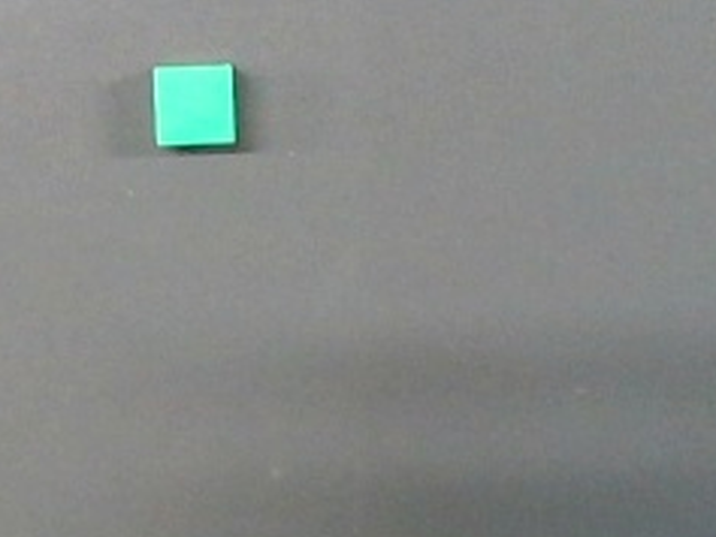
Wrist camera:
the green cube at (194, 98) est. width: 3.7 centimetres
